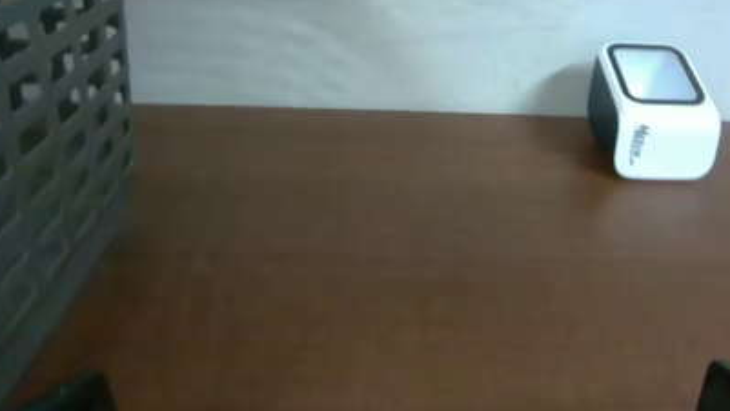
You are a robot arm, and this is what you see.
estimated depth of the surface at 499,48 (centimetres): 59.0
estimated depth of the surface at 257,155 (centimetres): 53.8
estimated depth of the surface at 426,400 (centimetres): 31.0
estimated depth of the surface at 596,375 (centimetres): 32.3
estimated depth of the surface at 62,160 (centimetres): 32.1
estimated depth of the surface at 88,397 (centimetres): 9.1
